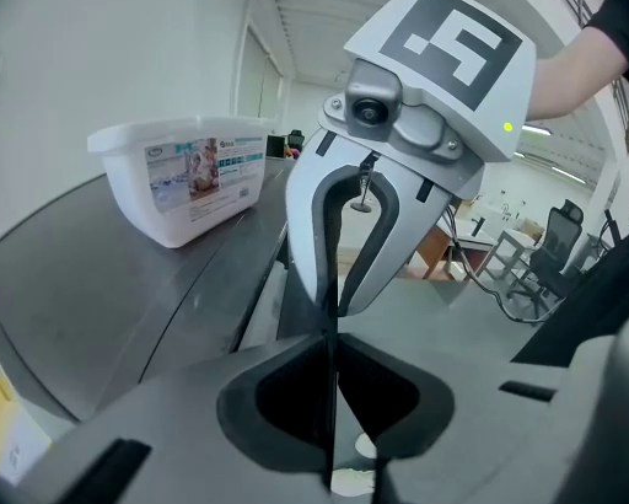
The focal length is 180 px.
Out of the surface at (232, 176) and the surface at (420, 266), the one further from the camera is the surface at (420, 266).
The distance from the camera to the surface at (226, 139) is 12.9 cm.
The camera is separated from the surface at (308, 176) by 11.8 cm.
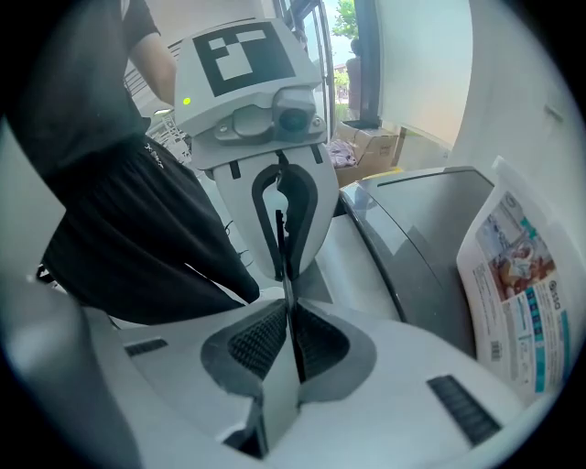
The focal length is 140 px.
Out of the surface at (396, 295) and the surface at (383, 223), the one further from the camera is the surface at (383, 223).
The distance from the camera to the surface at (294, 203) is 13.4 cm.
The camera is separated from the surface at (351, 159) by 86.4 cm.
